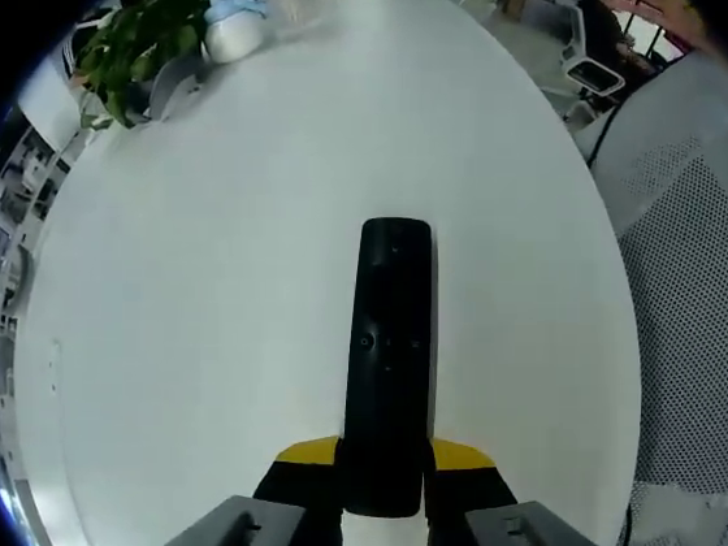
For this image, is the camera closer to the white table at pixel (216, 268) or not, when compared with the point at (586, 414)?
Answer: no
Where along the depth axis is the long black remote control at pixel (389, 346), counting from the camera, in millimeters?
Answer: about 115 millimeters
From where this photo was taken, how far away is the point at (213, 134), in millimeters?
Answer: about 232 millimeters
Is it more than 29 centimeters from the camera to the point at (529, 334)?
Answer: no
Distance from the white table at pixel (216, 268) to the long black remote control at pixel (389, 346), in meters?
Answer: about 0.128 meters
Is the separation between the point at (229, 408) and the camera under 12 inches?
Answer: yes
